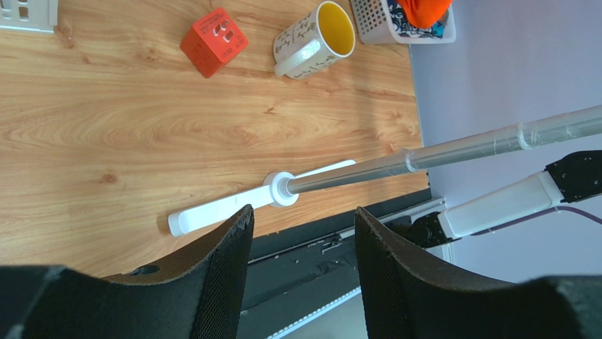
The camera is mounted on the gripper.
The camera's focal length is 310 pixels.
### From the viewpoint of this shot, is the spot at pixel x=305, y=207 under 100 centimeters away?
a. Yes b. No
a.

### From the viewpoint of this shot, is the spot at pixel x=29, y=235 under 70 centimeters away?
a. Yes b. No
a.

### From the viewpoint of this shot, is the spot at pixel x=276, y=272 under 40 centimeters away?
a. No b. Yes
a.

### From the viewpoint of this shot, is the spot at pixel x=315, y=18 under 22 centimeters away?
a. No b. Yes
a.

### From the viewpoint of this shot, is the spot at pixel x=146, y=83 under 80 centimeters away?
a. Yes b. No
a.

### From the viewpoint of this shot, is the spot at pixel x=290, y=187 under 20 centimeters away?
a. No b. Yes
a.

